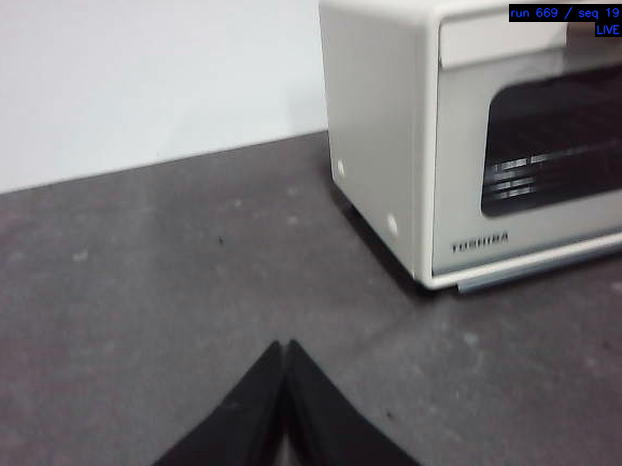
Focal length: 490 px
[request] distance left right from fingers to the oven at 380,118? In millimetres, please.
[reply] 64 millimeters right.
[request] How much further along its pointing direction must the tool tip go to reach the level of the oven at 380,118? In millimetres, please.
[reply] 241 millimeters.
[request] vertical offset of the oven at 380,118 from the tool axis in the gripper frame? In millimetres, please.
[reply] 29 millimeters up.
